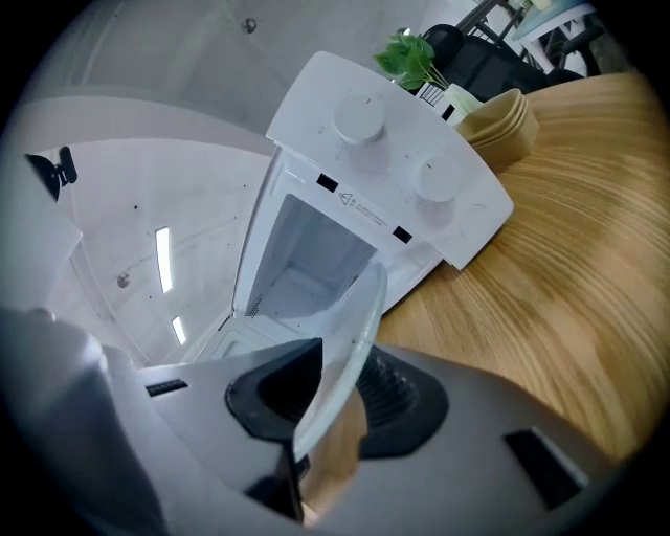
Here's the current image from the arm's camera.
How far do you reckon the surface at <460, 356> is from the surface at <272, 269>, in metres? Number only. 0.392
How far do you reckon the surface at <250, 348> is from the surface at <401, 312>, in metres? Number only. 0.287
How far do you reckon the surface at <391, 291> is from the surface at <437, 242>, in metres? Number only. 0.097
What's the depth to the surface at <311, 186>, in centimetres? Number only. 15.8
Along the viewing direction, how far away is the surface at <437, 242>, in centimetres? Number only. 13.6
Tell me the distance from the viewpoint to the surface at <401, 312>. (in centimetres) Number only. 22.8
